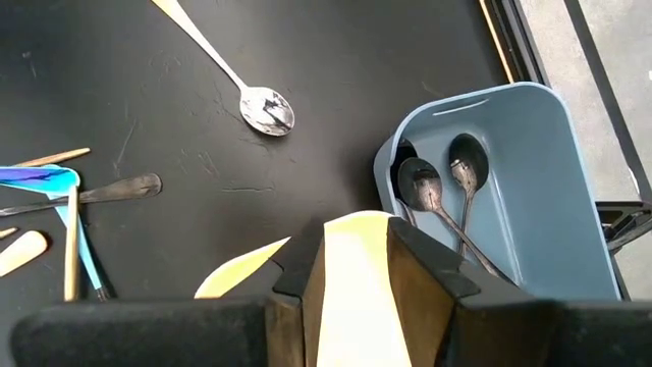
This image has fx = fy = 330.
How far left or right should I steer the arm to line up with the grey-blue tray near (530, 174)?
A. 6.4 inches to the right B. 6.4 inches to the left
A
How far forward of the tool tip is the grey-blue tray near (530, 174), along the tool axis?
A. 18.9 inches B. 6.6 inches C. 11.2 inches D. 3.9 inches
B
